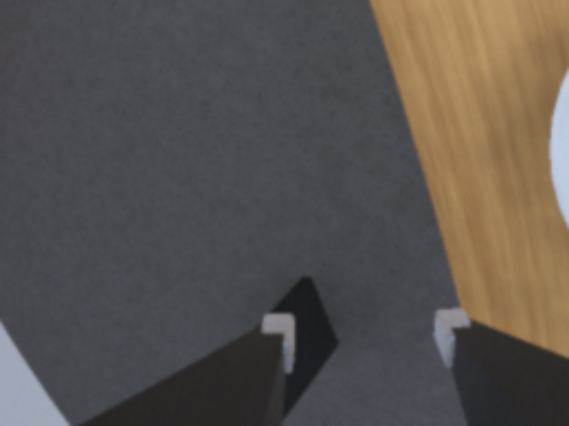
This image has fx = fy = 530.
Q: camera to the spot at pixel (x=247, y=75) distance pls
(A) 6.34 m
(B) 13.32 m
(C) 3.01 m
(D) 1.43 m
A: (D) 1.43 m
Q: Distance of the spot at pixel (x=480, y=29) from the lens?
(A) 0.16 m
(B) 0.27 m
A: (B) 0.27 m
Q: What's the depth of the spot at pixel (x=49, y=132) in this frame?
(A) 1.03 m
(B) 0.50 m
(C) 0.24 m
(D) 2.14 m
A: (D) 2.14 m
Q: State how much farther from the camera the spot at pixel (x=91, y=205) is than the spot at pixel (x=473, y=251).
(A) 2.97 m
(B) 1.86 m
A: (B) 1.86 m
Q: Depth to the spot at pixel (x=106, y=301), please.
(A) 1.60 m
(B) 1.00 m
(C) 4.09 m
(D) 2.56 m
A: (D) 2.56 m
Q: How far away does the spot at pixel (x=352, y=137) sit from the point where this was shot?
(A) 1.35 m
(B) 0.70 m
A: (A) 1.35 m
